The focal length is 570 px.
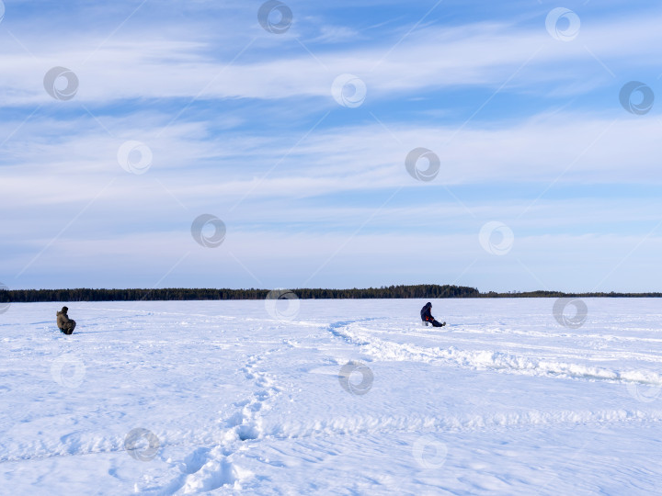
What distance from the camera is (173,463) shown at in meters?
5.52

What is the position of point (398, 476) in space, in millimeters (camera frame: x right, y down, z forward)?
(605, 2044, 5097)

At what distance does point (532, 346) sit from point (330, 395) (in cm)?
858

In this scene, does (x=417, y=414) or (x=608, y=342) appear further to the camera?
(x=608, y=342)

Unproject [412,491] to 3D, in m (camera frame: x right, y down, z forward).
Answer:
(0.67, 2.03, 4.73)

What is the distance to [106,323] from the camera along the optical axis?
25518 mm

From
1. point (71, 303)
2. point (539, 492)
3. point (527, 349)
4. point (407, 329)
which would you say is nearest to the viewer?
point (539, 492)

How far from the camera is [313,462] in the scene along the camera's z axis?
5.56m

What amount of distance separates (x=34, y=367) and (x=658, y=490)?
1075 cm

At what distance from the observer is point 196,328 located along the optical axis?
2246 centimetres

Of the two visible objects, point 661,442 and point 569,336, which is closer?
point 661,442

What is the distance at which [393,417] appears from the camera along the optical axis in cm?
734

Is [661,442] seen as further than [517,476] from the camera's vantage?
Yes

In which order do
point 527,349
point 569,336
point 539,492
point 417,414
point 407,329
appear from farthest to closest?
point 407,329 > point 569,336 > point 527,349 > point 417,414 > point 539,492

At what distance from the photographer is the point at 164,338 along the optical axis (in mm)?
17893

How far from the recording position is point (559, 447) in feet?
19.8

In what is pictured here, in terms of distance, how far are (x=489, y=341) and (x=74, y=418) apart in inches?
486

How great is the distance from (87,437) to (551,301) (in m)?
65.7

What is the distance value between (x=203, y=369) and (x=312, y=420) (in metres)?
4.44

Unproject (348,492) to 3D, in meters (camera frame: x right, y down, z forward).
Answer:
(0.15, 2.03, 4.73)

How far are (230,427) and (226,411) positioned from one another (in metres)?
0.67

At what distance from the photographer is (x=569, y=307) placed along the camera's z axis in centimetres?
4619

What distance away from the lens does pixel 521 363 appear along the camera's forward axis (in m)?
12.3
